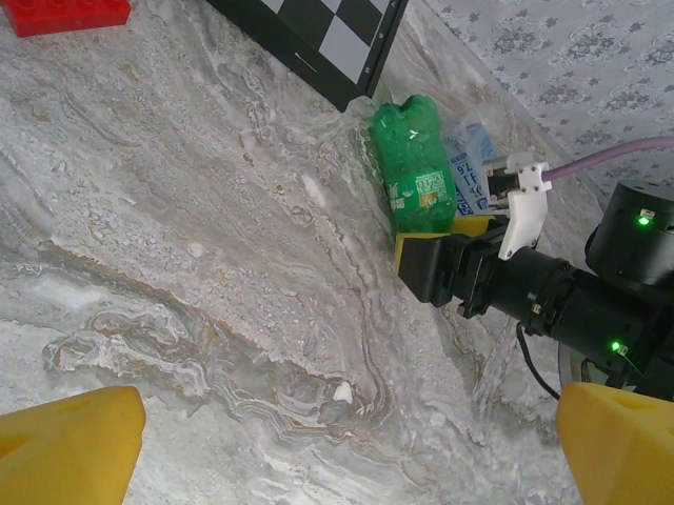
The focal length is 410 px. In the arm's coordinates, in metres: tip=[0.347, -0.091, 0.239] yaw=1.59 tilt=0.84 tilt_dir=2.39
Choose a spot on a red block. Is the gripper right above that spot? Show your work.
Red block: at (61, 16)
Spot straight below the gripper: (137, 338)
Gap right in the image ≈ -0.055 m
Gap up in the image ≈ 0.189 m
Image right, in the arm's axes = (cos(yaw), sin(yaw)) = (cos(1.59), sin(1.59)) = (-0.019, 1.000)
Image up, in the arm's axes = (-sin(yaw), cos(yaw)) = (-1.000, -0.019)
Move = gap right × image right + gap up × image up = -0.055 × (-0.019, 1.000) + 0.189 × (-1.000, -0.019) = (-0.188, -0.059) m
Goal = tip + move = (0.347, -0.091) + (-0.188, -0.059) = (0.159, -0.150) m
Distance to move = √((-0.188)² + (-0.059)²) = 0.197 m
Lined up (within 0.02 m)? 0.197 ≥ 0.02, so no
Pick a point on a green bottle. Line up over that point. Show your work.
Green bottle: at (405, 130)
Spot straight below the gripper: (137, 338)
Gap right in the image ≈ 0.189 m
Gap up in the image ≈ 0.169 m
Image right, in the arm's axes = (cos(yaw), sin(yaw)) = (cos(1.59), sin(1.59)) = (-0.019, 1.000)
Image up, in the arm's axes = (-sin(yaw), cos(yaw)) = (-1.000, -0.019)
Move = gap right × image right + gap up × image up = 0.189 × (-0.019, 1.000) + 0.169 × (-1.000, -0.019) = (-0.173, 0.186) m
Goal = tip + move = (0.347, -0.091) + (-0.173, 0.186) = (0.174, 0.095) m
Distance to move = √((-0.173)² + 0.186²) = 0.254 m
Lined up before moving (within 0.02 m)? 0.254 ≥ 0.02, so no
